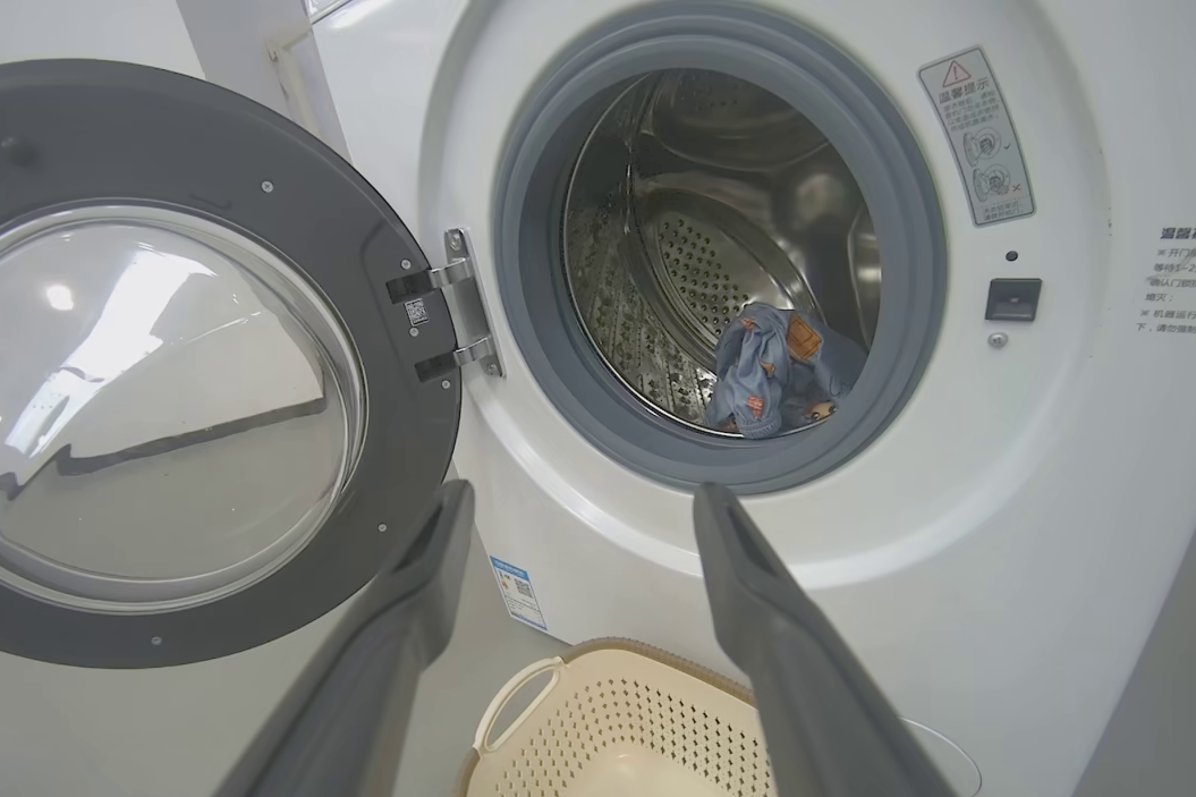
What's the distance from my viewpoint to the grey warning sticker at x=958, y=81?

239 mm

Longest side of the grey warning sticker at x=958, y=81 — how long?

77 mm

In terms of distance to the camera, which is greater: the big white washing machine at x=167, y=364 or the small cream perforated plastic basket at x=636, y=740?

the small cream perforated plastic basket

